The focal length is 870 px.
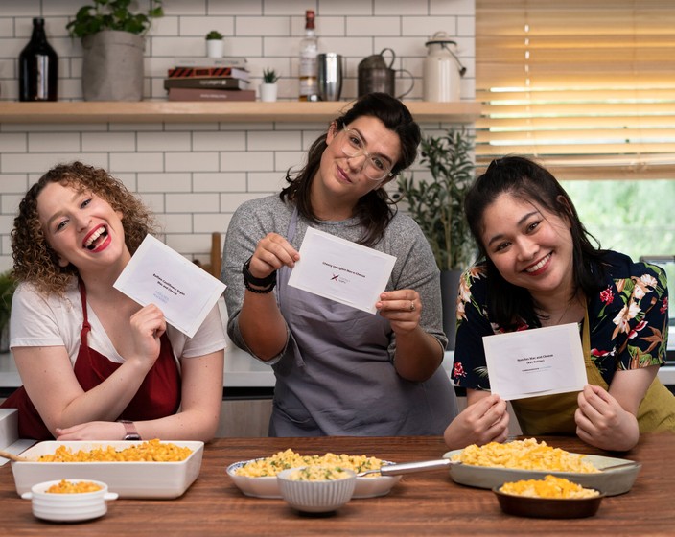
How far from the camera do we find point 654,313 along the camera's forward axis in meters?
1.95

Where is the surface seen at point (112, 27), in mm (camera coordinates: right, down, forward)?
(-957, -1027, 3691)

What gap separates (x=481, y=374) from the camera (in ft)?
6.56

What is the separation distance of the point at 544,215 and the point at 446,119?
6.32ft

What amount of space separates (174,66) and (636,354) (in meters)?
2.55

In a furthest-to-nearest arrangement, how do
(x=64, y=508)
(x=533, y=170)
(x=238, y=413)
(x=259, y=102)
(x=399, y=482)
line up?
1. (x=259, y=102)
2. (x=238, y=413)
3. (x=533, y=170)
4. (x=399, y=482)
5. (x=64, y=508)

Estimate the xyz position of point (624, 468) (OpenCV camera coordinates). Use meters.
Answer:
(0.49, 0.34, 1.47)

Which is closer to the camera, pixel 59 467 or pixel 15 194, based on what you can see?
pixel 59 467

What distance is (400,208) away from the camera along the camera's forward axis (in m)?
3.83

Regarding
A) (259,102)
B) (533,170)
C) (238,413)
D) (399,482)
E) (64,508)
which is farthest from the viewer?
(259,102)

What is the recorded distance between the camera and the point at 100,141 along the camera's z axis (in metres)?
3.85

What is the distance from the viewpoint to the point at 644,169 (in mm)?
3955

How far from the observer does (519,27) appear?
3.96 metres

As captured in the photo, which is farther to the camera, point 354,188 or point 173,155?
point 173,155

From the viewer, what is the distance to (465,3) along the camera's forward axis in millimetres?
3824

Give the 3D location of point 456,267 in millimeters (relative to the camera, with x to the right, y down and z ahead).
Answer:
(499, -6, 3627)

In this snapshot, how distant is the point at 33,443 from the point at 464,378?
3.28 feet

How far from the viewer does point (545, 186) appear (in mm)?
2014

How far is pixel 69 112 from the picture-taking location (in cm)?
363

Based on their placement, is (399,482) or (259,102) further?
(259,102)

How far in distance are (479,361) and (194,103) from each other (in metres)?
2.06

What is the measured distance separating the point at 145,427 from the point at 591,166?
108 inches

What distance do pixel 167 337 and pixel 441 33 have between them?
226 centimetres
